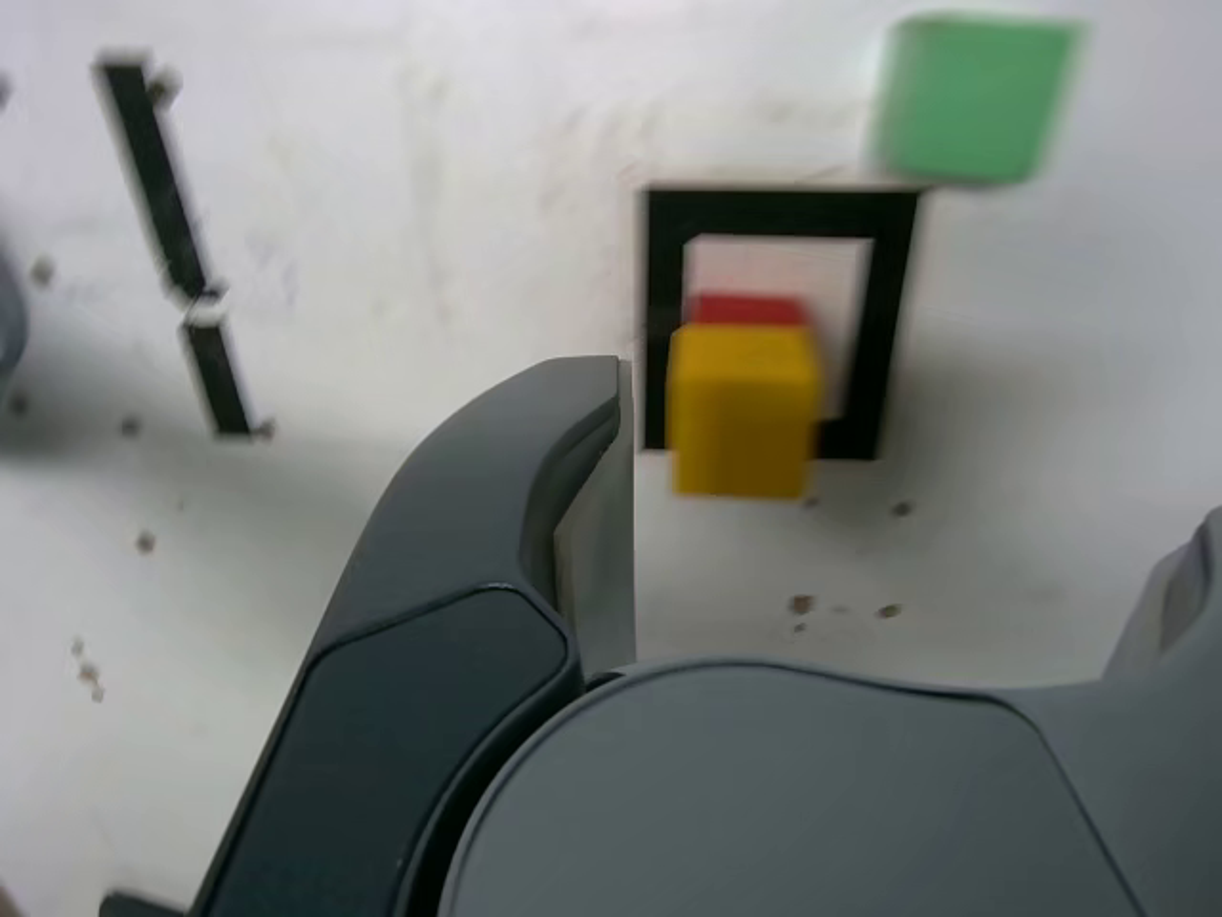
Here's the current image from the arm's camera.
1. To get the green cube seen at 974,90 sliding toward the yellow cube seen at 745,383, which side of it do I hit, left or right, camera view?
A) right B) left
A
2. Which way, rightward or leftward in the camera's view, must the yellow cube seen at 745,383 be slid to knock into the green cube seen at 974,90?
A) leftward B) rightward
B
